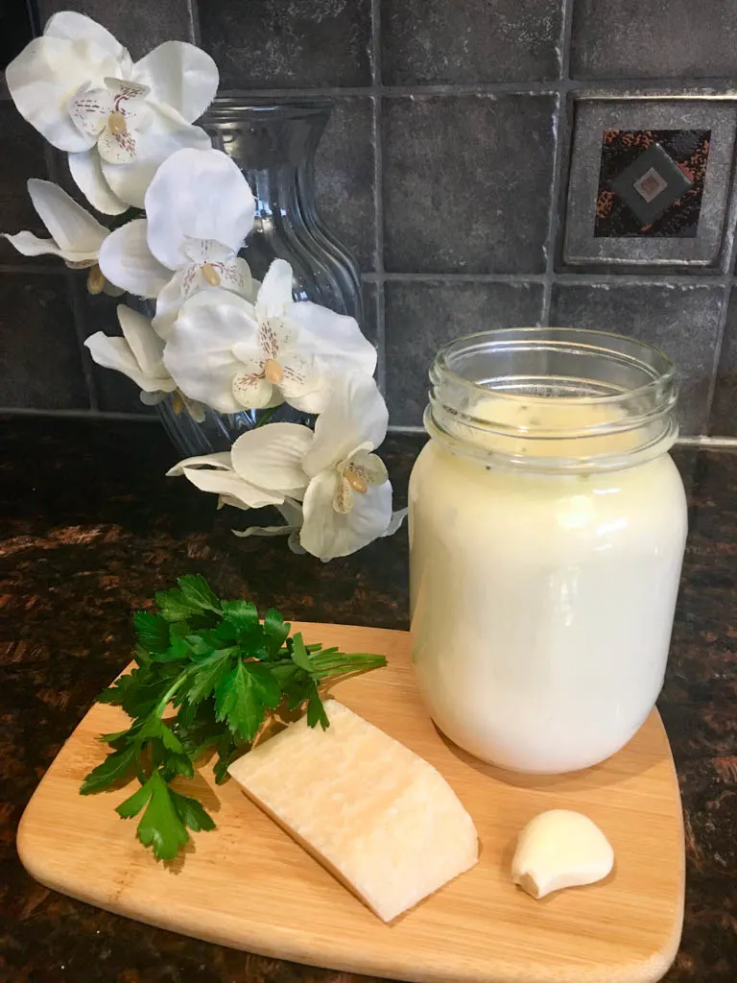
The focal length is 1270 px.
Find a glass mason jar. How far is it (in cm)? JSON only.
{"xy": [543, 543], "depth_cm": 34.2}
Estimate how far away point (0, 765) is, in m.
0.40
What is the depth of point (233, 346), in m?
0.42
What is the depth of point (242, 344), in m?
0.42
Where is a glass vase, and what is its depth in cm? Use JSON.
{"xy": [275, 235], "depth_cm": 50.3}
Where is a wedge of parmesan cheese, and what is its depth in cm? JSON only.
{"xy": [362, 808], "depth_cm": 36.0}
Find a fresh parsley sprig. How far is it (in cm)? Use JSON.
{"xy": [203, 702], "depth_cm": 39.5}
